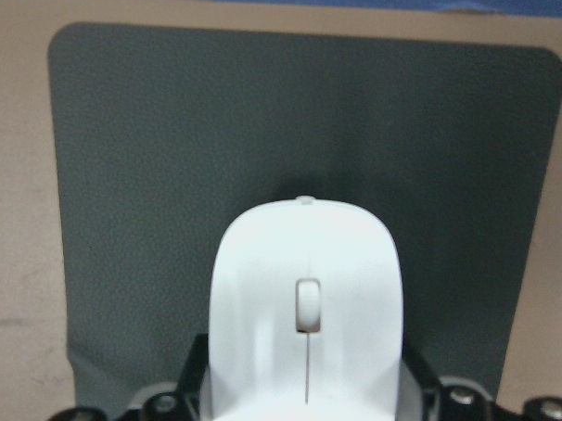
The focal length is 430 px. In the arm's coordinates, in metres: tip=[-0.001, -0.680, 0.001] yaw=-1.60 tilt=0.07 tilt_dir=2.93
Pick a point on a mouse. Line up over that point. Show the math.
Mouse: at (307, 295)
Where the gripper would land: (298, 353)
Error right in the image ~ 0.001 m
Error up in the image ~ 0.035 m
Image right, in the arm's axes = (cos(yaw), sin(yaw)) = (cos(-1.60), sin(-1.60)) = (-0.029, -1.000)
Image up, in the arm's axes = (-sin(yaw), cos(yaw)) = (1.000, -0.029)
Move = error right * image right + error up * image up = 0.001 * (-0.029, -1.000) + 0.035 * (1.000, -0.029) = (0.035, -0.002) m
New position = tip + move = (-0.001, -0.680) + (0.035, -0.002) = (0.034, -0.682) m
Distance to move = sqrt(0.035**2 + (-0.002)**2) = 0.035 m
Lined up already (within 0.02 m)? 0.035 >= 0.02, so no
